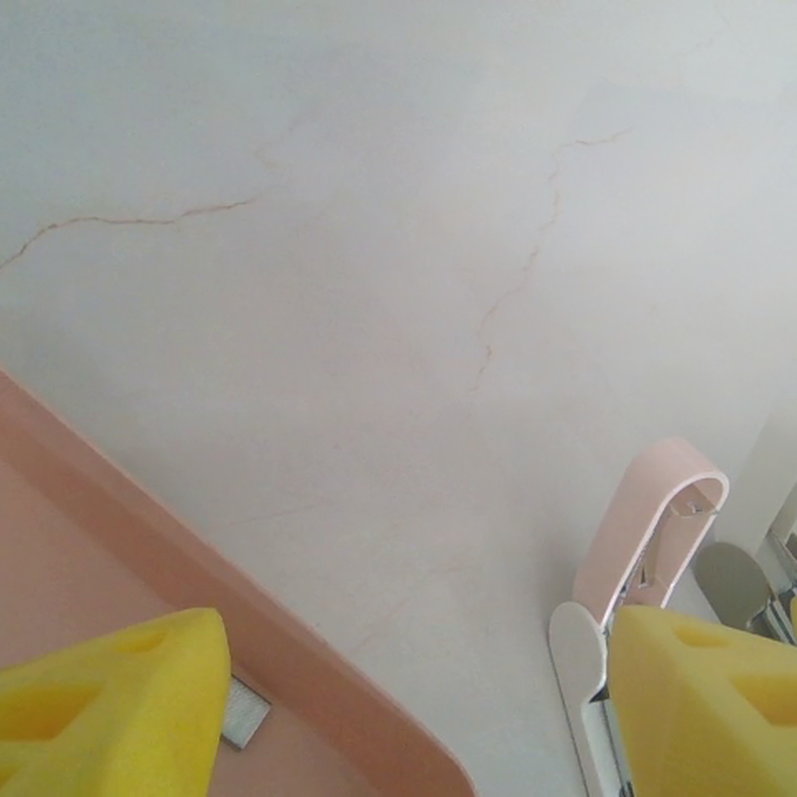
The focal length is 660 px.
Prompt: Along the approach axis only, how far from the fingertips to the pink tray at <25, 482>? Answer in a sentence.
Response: Looking down the gripper's axis, the fingertips are behind the pink tray at <25, 482> by 7.4 centimetres.

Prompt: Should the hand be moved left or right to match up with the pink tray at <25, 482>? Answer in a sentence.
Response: The lateral correction needed for the pink tray at <25, 482> is to the left.

